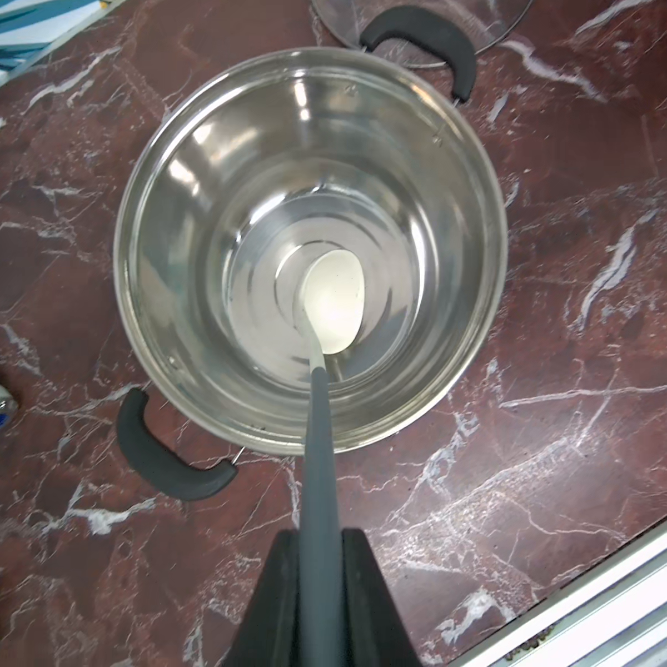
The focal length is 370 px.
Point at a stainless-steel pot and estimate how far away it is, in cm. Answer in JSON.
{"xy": [317, 151], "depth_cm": 32.2}
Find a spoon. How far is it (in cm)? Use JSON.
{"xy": [328, 309], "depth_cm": 29.6}
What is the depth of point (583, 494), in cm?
32.0
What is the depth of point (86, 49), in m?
0.422
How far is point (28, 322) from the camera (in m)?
0.385
